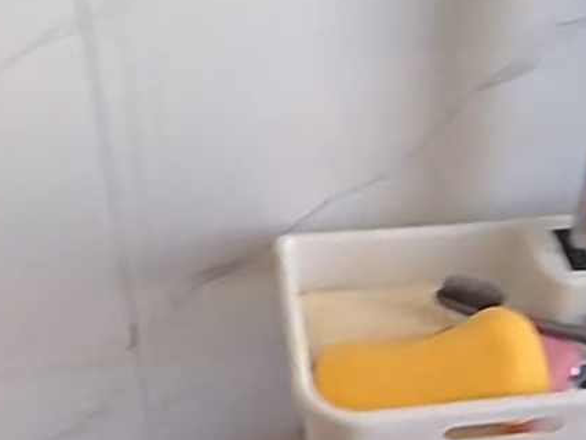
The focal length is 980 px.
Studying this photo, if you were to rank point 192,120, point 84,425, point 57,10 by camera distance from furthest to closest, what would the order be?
1. point 84,425
2. point 192,120
3. point 57,10

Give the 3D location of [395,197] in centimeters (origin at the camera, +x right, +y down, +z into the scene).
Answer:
(4.7, -1.0, 44.2)

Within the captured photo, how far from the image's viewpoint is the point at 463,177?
441 millimetres

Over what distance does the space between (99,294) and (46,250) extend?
0.032 meters

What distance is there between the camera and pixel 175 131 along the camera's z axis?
1.377 feet

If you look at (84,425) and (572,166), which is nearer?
(572,166)

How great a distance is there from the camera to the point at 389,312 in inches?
16.93

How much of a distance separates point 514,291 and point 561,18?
11.7 cm

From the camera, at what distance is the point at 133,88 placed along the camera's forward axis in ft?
1.309

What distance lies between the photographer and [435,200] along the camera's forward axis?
44.3 centimetres

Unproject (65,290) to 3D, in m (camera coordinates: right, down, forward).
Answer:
(-0.101, 0.032, 0.458)

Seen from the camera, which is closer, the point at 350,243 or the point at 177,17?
the point at 177,17

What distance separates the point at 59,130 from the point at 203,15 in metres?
0.074

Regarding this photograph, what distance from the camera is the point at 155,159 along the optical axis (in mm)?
425

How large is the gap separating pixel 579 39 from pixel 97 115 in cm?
20.0

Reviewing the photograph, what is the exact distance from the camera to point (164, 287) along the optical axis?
0.466m

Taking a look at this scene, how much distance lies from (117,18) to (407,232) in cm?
14.6

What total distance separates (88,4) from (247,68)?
67 millimetres

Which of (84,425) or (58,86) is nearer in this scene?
(58,86)

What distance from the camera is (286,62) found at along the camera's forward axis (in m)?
0.408

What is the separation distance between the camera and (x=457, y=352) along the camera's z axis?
366 millimetres

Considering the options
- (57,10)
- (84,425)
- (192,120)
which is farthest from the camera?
(84,425)

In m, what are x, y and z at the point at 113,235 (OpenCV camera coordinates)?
(-0.076, 0.007, 0.440)
